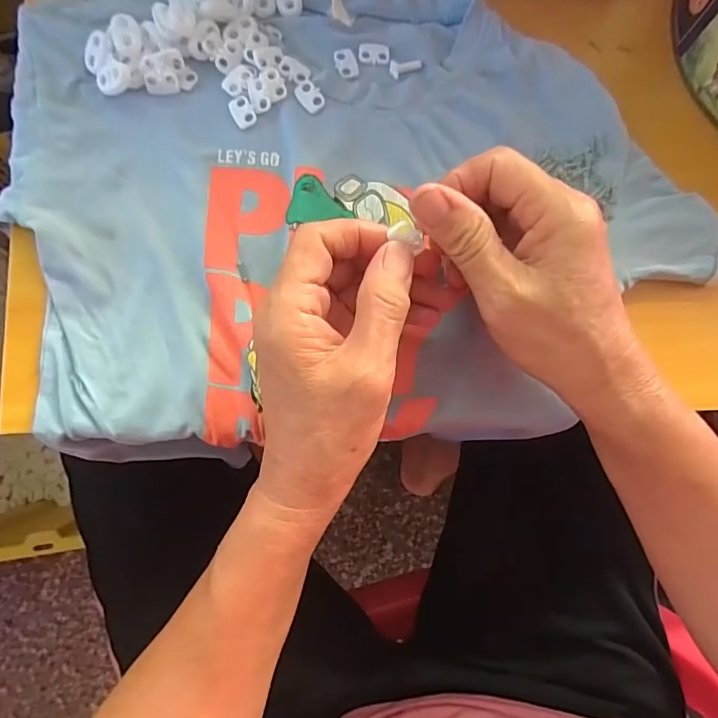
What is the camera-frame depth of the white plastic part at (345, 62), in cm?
30.0
